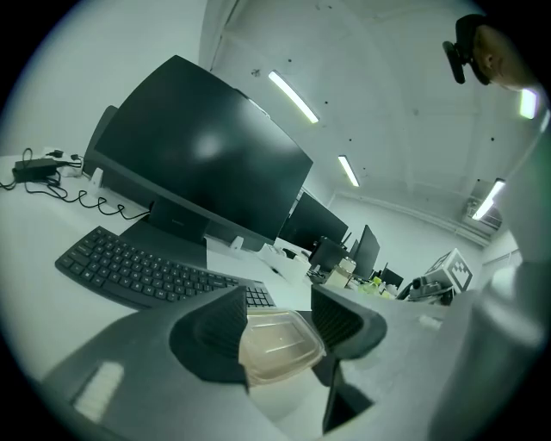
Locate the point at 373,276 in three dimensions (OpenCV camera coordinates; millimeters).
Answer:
(1807, 1033, 2004)

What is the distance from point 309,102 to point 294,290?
3.23 m

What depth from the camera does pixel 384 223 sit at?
3.02m

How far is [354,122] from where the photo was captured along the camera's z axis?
2030 millimetres

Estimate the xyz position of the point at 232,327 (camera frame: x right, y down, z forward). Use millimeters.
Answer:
(-28, 68, 66)

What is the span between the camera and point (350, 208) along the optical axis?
382.4 centimetres

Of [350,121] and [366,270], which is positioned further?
[350,121]

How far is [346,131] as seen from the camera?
7.656 ft

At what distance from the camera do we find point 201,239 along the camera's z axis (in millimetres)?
359

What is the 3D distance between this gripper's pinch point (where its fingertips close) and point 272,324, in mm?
193

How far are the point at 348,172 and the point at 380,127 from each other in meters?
1.30

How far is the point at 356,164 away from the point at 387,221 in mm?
1801

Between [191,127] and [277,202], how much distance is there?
288mm

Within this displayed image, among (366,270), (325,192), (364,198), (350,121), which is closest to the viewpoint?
(366,270)

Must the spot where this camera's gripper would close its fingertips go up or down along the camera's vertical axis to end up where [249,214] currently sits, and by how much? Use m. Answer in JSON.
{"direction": "up", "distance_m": 0.070}

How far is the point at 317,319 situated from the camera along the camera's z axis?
0.08 metres

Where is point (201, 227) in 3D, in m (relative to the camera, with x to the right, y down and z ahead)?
(-0.223, 0.020, 0.352)

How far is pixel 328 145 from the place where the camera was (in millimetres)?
2974

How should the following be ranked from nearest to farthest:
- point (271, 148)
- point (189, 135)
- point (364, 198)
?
point (189, 135) → point (271, 148) → point (364, 198)

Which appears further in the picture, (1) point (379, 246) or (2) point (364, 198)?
(2) point (364, 198)

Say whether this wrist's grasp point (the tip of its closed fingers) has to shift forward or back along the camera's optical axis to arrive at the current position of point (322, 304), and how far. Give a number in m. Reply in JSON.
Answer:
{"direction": "back", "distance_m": 0.034}

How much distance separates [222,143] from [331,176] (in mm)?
4474

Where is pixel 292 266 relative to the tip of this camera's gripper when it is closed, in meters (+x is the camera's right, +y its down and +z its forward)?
(0.054, 0.130, 0.393)

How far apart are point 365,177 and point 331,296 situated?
4.37 meters

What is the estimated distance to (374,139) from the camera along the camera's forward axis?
207.5 centimetres

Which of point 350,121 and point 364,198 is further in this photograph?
point 364,198

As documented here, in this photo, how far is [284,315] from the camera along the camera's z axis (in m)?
0.24
